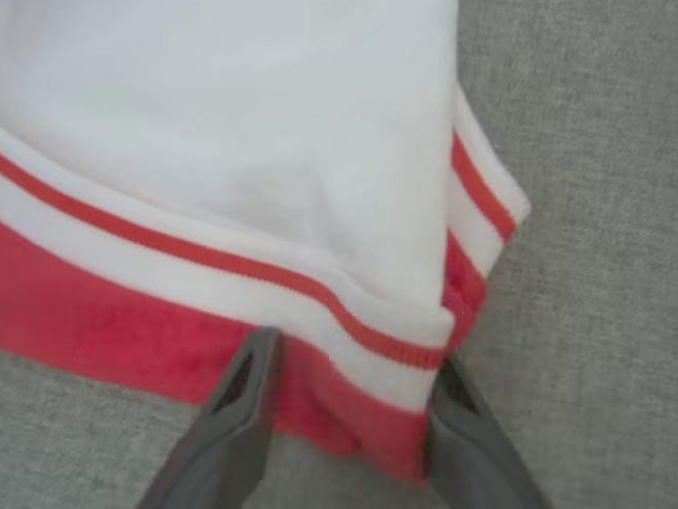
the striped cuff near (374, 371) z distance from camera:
9 cm
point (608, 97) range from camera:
12 cm
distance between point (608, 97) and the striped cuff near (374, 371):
8 cm
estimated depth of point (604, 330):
10 cm
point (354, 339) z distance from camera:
10 cm
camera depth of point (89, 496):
10 cm
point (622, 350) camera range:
9 cm
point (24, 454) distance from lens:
10 cm
